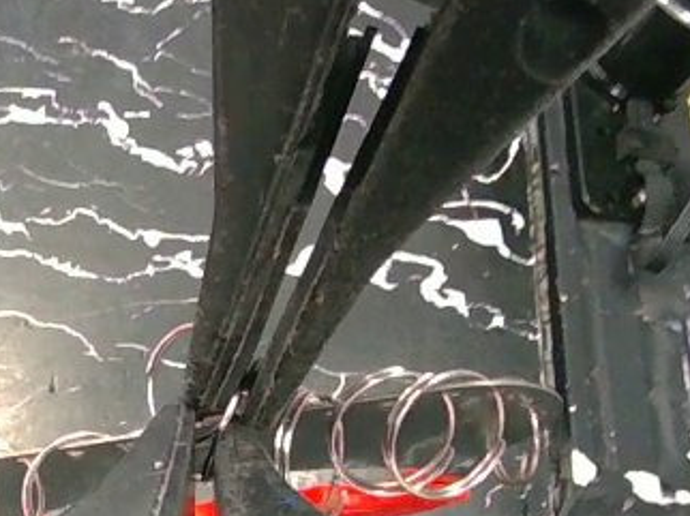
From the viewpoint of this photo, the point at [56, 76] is 14.6 inches away.
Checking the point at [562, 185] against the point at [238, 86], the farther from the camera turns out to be the point at [562, 185].
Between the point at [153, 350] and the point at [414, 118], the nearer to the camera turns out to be the point at [414, 118].
